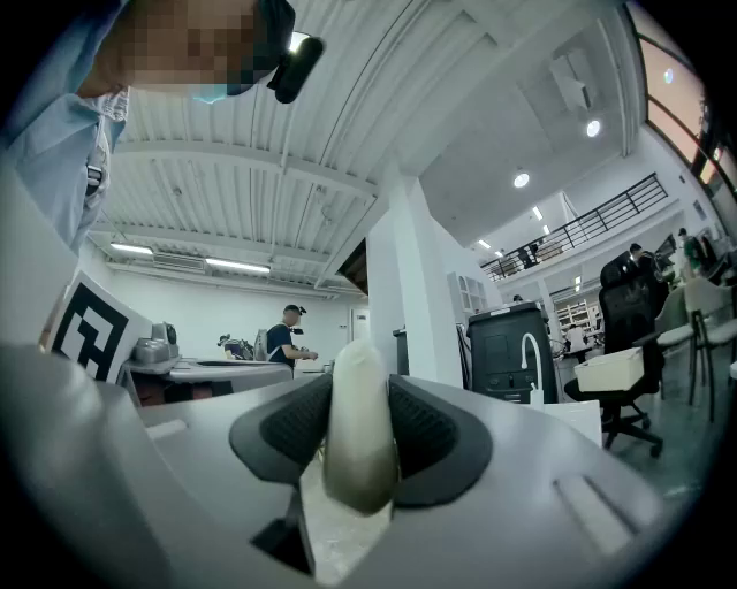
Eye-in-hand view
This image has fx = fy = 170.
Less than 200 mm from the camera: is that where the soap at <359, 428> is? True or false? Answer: true
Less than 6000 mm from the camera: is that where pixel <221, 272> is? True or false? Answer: true
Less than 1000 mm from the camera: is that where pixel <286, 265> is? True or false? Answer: false
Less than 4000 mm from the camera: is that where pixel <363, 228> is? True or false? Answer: true
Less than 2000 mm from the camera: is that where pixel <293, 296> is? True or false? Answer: false
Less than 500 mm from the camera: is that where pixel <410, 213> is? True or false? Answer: false
